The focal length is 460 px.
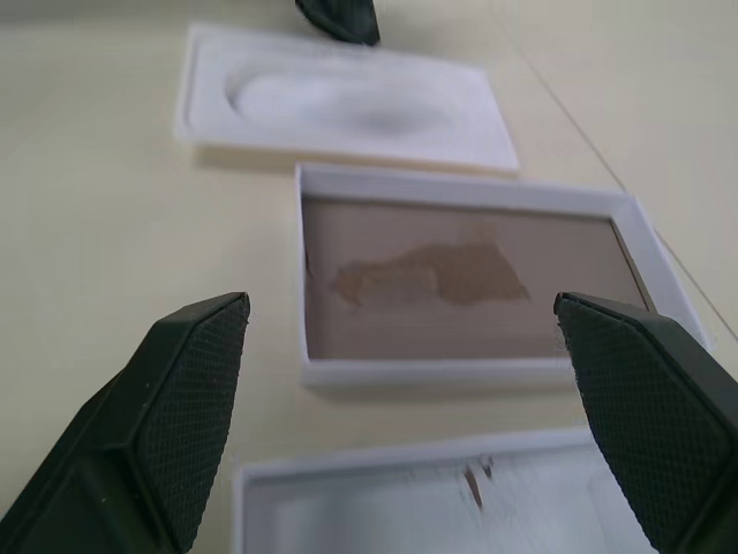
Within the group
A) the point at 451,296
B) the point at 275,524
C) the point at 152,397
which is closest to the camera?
the point at 152,397

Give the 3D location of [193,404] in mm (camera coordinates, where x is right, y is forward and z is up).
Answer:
(-26, 70, -20)

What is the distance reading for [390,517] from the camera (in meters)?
0.137

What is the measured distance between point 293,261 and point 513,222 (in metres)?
0.107

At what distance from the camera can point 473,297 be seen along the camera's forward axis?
7.45 inches

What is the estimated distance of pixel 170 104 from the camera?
0.704 ft

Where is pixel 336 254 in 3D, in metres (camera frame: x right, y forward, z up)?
(-0.011, 0.187, 0.009)

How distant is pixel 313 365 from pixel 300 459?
31 mm

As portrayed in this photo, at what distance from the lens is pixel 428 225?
0.672 feet

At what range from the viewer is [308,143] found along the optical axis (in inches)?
8.43

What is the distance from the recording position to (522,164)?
0.239 metres

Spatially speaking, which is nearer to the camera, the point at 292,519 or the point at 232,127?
the point at 292,519

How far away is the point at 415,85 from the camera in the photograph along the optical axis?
0.837 ft

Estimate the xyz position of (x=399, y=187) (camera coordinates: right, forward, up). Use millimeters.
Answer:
(17, 209, 41)

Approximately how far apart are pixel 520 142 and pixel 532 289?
9.5 centimetres

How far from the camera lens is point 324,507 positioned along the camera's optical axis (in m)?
0.135

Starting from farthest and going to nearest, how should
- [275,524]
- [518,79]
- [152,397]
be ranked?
[518,79] → [275,524] → [152,397]

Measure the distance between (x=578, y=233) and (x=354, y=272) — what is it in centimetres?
11.6

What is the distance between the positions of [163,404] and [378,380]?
106mm

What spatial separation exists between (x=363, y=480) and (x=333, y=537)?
18 mm

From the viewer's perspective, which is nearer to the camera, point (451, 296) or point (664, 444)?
point (664, 444)

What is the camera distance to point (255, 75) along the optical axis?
0.235 m

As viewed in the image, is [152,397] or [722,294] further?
[722,294]
